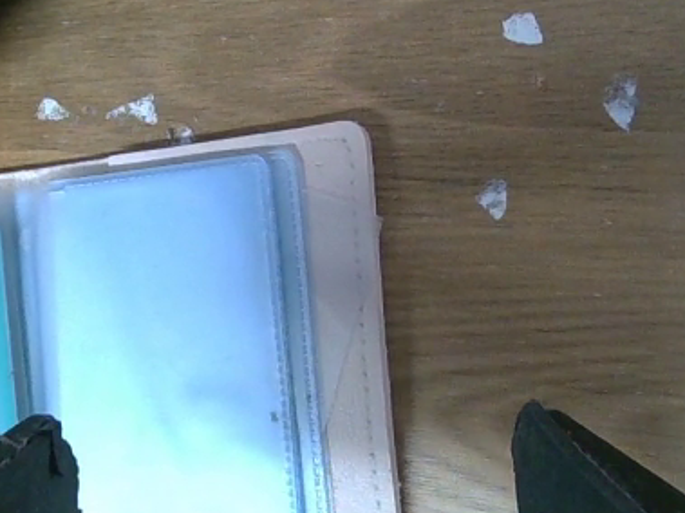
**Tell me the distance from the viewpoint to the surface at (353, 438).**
The camera is 140 mm from the surface at (353, 438).

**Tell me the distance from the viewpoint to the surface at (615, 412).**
The camera is 126 mm from the surface at (615, 412).

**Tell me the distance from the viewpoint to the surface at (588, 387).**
The camera is 127 mm from the surface at (588, 387).

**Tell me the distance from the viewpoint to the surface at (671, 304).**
The camera is 123 mm from the surface at (671, 304).

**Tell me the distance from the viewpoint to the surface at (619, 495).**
The camera is 74 mm from the surface at (619, 495).

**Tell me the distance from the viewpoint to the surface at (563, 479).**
The camera is 87 mm from the surface at (563, 479).

